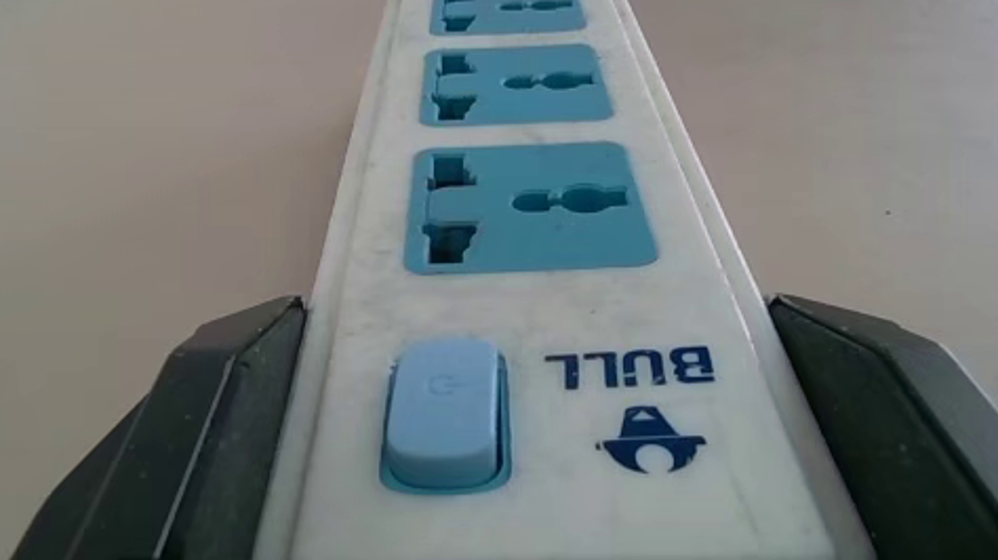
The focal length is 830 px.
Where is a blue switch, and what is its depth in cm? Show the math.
Pixel: (447, 390)
Edges: (388, 414), (504, 414)
Apparent size = 504 - 388 = 116 px
True size: about 1.1 cm
Depth = focal length * true size / apparent size = 830 * 1.1 / 116 = 7.9 cm
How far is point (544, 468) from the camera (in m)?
0.077
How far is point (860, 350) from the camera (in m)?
0.079
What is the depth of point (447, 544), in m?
0.072
